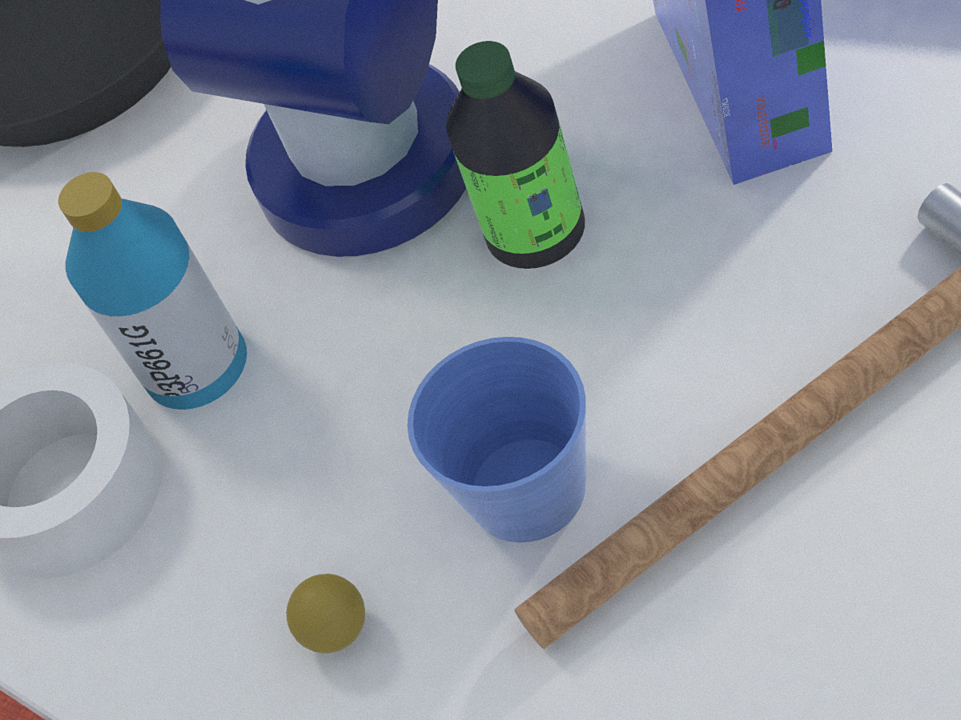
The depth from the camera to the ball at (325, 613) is 834 millimeters.
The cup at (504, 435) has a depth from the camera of 902 millimeters.
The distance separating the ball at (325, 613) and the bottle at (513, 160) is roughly 263 millimeters.
